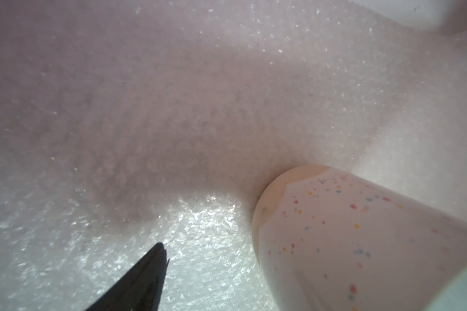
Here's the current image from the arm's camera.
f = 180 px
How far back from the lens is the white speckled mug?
2.9in
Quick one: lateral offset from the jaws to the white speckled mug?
right by 1.6in
